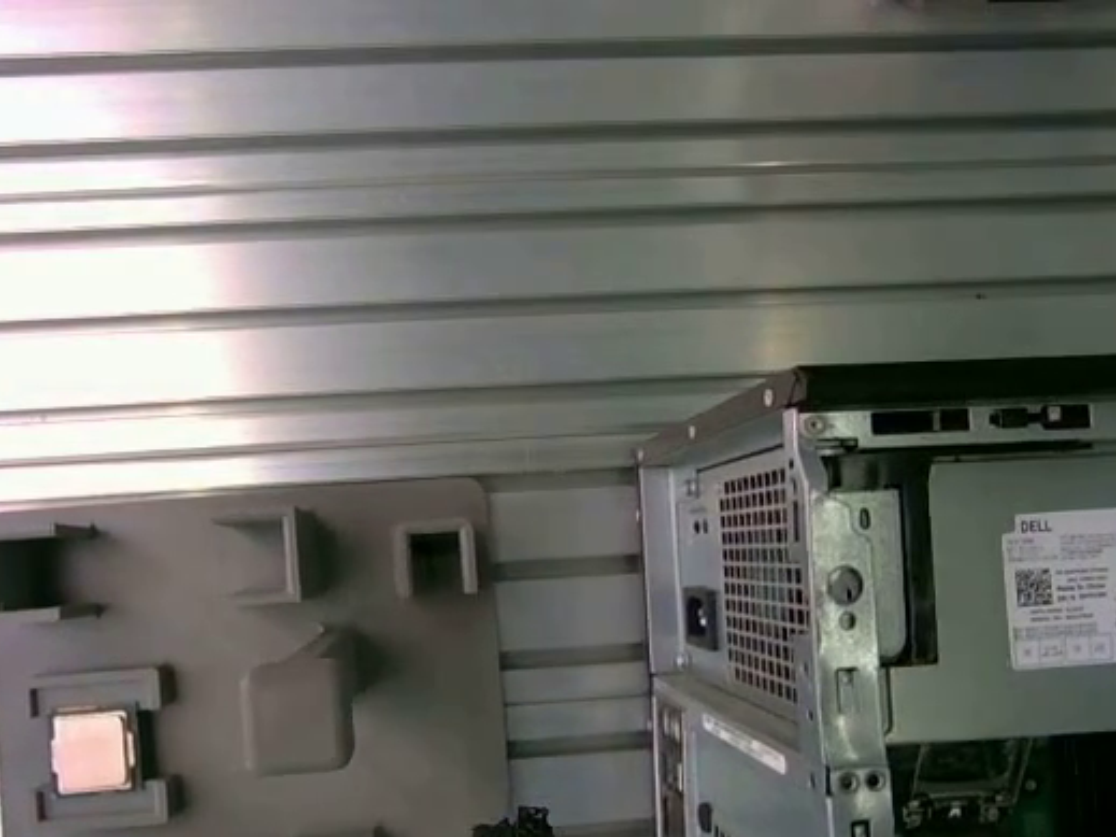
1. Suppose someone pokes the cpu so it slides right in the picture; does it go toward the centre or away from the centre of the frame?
Toward the centre
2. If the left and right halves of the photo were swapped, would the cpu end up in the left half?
No
